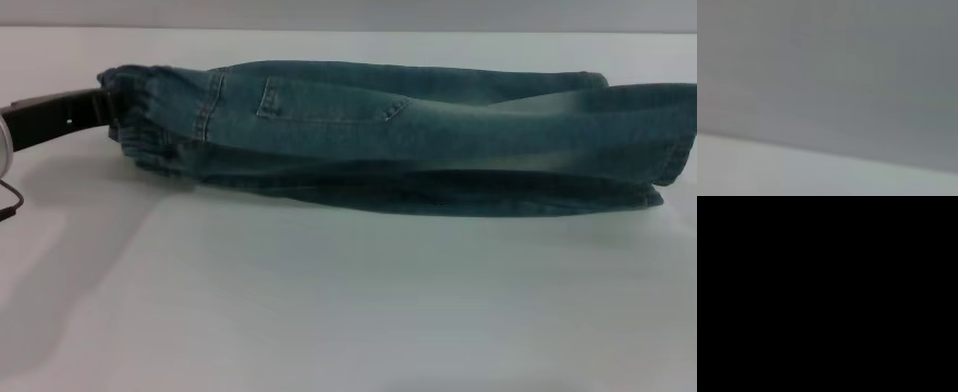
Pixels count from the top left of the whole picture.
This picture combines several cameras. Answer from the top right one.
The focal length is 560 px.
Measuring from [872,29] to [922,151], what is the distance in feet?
0.441

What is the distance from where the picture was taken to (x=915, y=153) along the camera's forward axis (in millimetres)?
468

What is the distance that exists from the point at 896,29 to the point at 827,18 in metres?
0.050

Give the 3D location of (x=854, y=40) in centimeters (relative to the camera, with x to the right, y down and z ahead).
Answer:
(1.9, -3.9, 38.5)

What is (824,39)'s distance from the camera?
381 millimetres

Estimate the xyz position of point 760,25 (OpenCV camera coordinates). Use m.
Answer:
(-0.044, -0.048, 0.367)

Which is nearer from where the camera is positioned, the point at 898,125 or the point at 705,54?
the point at 705,54

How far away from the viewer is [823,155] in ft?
1.422

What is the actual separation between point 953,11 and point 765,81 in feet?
0.457

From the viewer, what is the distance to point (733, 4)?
35.5 cm

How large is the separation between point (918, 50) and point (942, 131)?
0.089 metres

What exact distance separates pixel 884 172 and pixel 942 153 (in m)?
0.062

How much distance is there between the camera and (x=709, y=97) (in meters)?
0.400

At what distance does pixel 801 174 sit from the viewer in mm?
409

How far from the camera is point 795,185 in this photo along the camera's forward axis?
399 millimetres

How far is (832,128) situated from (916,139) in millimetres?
72

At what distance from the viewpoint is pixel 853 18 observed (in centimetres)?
37.3

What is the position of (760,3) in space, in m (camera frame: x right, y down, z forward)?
(-0.043, -0.060, 0.357)

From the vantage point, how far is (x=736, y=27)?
366 millimetres
